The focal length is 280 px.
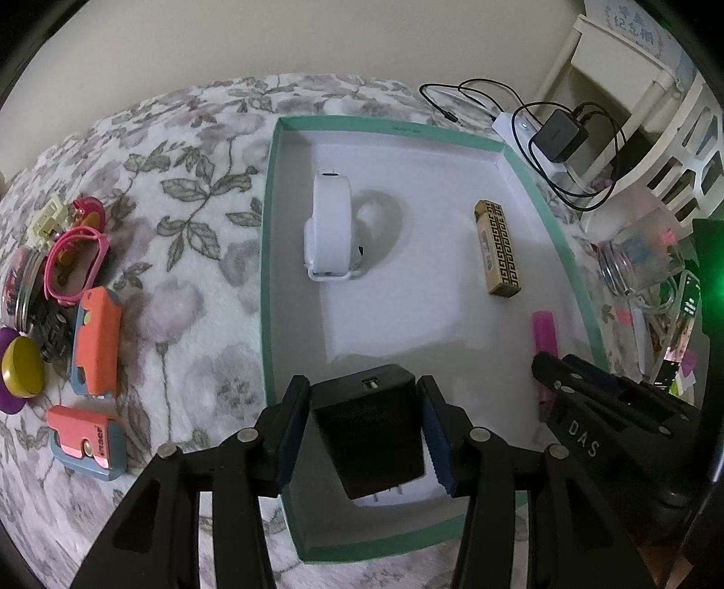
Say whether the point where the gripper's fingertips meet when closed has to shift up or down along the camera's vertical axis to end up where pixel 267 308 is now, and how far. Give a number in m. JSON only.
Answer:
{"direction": "up", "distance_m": 0.036}

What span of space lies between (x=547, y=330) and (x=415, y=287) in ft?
0.346

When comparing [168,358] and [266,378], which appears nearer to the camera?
[266,378]

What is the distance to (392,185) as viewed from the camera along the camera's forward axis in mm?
205

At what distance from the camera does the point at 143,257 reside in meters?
0.153

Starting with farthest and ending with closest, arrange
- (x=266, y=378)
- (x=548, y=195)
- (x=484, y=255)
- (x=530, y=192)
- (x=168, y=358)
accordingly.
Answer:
(x=548, y=195) → (x=530, y=192) → (x=484, y=255) → (x=168, y=358) → (x=266, y=378)

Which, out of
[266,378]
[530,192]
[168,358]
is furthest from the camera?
[530,192]

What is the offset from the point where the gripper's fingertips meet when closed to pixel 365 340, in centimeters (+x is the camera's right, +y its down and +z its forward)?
(0.3, -1.9, 2.5)

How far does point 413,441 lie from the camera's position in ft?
0.339

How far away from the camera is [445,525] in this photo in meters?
0.108

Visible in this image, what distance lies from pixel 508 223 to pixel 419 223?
0.092m

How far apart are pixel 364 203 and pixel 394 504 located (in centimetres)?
19.7

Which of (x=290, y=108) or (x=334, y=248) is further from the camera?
(x=290, y=108)

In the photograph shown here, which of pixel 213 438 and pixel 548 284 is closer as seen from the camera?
pixel 213 438

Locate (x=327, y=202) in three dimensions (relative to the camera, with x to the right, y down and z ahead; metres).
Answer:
(-0.017, -0.054, 0.131)

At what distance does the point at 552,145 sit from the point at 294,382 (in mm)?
369

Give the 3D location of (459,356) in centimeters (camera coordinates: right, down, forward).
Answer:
(6.0, 2.8, 16.1)

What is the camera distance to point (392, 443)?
0.102 m

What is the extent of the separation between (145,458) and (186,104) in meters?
0.386

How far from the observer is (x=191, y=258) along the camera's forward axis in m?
0.159

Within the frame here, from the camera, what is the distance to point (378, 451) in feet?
0.334

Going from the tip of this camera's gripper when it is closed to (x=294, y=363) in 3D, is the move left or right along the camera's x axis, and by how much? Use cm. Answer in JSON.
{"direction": "left", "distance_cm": 3.5}

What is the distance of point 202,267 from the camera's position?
158mm

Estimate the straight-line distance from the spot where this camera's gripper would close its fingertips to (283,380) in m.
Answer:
0.041

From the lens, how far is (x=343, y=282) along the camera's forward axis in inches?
6.56

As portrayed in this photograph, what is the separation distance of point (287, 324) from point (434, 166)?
0.625ft

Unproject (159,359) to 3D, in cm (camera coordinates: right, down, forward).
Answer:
(-12.0, 2.9, 13.3)
